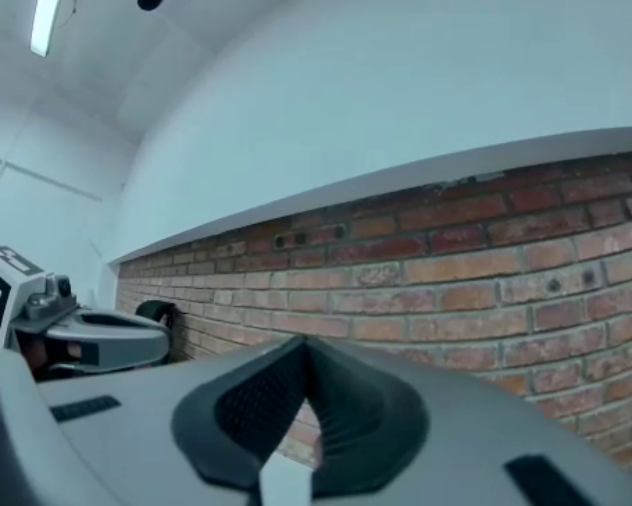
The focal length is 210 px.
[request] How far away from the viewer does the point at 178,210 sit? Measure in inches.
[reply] Approx. 29.8in
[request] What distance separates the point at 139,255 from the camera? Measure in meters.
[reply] Approx. 1.190m
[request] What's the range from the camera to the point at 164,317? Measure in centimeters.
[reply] Approx. 89.3cm
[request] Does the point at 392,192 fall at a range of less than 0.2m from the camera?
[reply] No
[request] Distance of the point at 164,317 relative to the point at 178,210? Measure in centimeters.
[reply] Approx. 55.0cm
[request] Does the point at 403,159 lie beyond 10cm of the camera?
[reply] Yes
